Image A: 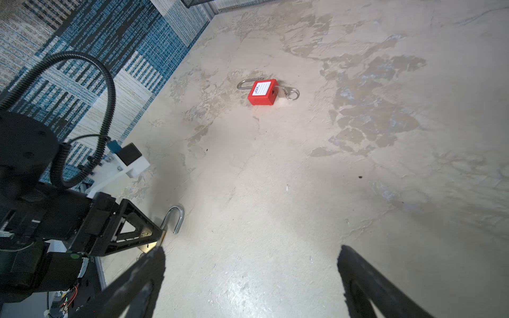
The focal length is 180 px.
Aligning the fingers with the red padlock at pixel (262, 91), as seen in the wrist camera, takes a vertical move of 4.2 centimeters up.
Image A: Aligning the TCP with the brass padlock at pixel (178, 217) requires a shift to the left.
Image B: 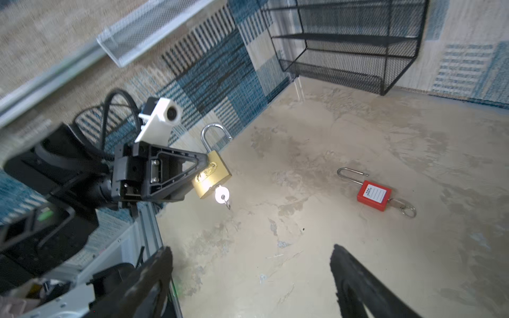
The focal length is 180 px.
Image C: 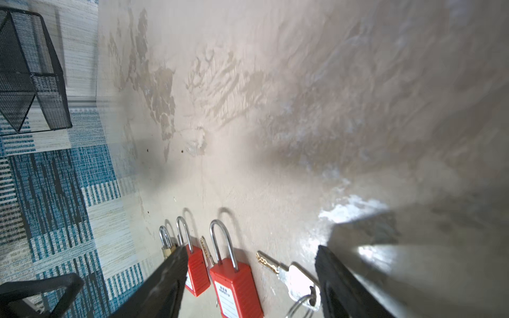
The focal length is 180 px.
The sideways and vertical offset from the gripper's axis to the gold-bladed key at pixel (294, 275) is 3.0 centimeters to the right and 3.3 centimeters down.
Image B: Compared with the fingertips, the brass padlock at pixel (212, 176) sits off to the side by 4.6 centimeters to the left.
